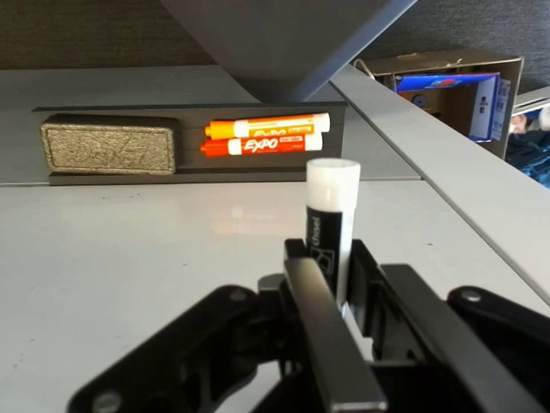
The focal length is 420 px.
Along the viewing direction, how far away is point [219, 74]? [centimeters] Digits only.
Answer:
110.0
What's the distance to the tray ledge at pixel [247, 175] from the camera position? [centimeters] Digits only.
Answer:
43.7
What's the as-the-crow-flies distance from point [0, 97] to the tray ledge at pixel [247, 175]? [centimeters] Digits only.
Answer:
70.3
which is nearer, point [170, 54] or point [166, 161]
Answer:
point [166, 161]
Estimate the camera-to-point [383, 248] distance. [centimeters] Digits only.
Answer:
32.9
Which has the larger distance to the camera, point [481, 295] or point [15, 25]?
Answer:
point [15, 25]
